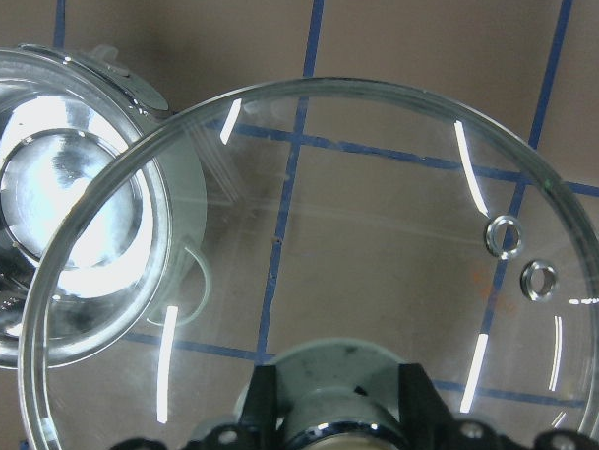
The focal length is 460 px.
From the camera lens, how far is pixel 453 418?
0.118m

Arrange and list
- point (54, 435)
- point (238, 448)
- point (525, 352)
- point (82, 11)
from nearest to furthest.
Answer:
point (238, 448)
point (54, 435)
point (82, 11)
point (525, 352)

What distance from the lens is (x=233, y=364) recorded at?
18.58 inches

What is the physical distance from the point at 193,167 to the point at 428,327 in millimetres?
300

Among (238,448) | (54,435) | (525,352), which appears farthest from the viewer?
(525,352)

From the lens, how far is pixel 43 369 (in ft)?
0.603

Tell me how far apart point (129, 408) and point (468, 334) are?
0.363m

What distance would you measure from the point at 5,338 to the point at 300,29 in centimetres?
37.1

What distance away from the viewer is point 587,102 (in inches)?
17.67

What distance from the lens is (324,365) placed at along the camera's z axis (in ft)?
0.480

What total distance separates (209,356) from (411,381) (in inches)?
14.07

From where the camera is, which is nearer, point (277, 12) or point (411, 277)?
point (277, 12)

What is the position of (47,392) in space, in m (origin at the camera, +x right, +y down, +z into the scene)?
(-0.101, 0.067, 0.184)

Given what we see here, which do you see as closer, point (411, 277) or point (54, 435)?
point (54, 435)

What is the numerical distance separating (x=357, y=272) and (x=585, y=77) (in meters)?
0.298

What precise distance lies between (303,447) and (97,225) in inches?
14.22

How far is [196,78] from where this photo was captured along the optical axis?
1.457ft

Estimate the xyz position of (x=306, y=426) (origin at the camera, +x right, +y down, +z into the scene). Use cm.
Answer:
(0.2, 5.4, 12.3)

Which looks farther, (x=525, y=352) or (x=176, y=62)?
(x=525, y=352)

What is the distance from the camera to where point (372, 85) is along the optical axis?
185 mm

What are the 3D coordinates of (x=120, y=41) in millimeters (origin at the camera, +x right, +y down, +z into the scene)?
(-171, -175, 438)

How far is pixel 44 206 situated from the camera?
0.426m

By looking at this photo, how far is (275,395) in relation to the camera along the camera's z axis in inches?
5.48
